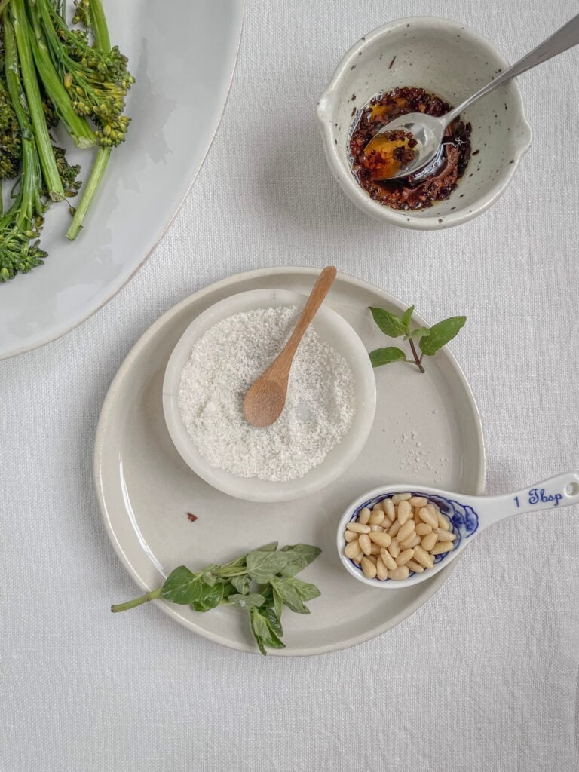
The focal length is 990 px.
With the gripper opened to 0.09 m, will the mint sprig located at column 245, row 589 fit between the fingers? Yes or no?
yes
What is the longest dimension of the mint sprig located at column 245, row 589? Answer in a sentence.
Physically, the mint sprig located at column 245, row 589 is about 0.099 m in length.
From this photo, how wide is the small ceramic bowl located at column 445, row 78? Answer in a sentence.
The small ceramic bowl located at column 445, row 78 has a width of 0.097 m.
